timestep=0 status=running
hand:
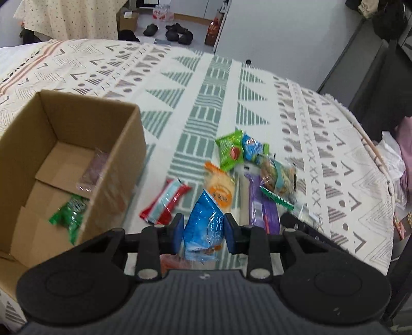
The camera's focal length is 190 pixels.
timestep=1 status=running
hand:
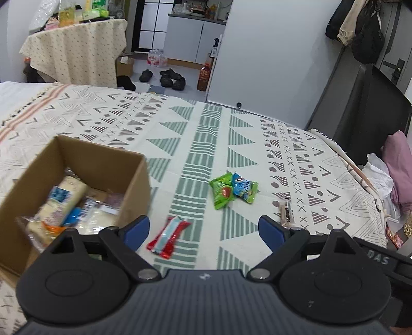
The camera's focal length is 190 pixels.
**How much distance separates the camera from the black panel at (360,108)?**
46.3cm

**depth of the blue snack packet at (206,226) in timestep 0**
13.4cm

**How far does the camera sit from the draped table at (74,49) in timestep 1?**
55.4cm

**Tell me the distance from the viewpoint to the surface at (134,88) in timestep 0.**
33.2cm

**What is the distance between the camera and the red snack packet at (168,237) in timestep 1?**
23.6cm

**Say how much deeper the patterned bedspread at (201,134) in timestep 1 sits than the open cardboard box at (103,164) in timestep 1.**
22.2cm

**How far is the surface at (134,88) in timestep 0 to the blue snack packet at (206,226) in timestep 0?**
31.5cm

